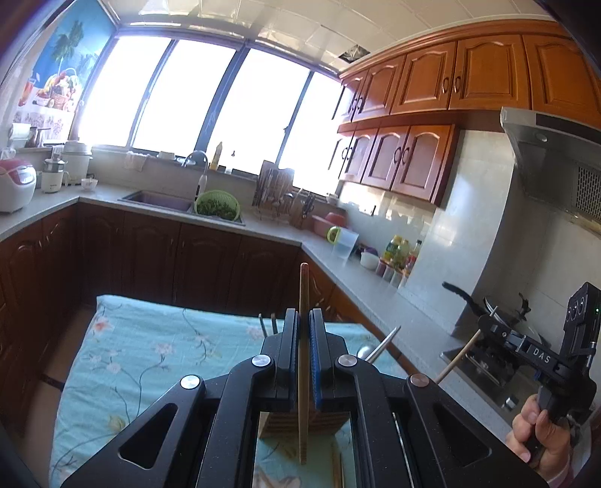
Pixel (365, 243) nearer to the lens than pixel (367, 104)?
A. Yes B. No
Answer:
B. No
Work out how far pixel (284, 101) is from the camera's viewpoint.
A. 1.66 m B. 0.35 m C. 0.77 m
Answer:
A. 1.66 m
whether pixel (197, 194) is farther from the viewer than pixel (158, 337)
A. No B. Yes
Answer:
B. Yes
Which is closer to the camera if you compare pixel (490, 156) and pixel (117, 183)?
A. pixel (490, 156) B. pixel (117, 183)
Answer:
A. pixel (490, 156)
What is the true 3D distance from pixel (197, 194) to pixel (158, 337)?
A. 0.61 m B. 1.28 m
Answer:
B. 1.28 m
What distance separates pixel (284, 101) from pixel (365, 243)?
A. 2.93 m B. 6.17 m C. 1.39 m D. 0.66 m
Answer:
C. 1.39 m
